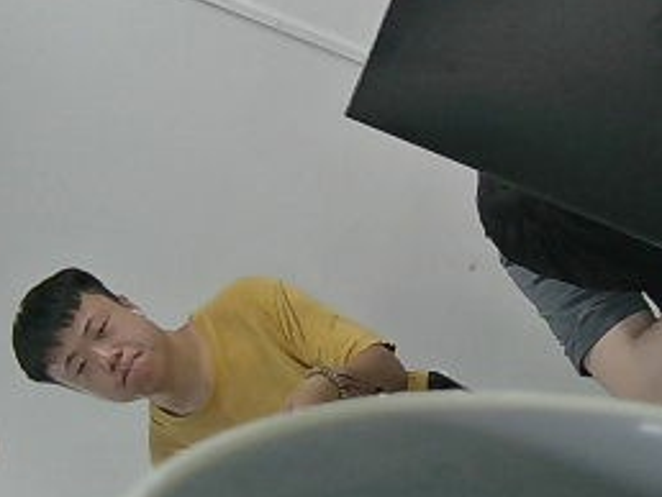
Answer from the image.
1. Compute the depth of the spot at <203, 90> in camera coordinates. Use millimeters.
2658
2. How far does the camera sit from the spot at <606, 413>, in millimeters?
143
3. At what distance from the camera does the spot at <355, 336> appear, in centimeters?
212.5
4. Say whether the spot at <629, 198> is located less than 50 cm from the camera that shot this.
No
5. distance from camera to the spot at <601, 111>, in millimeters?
671
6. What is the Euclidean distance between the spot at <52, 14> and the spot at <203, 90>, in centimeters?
35.9
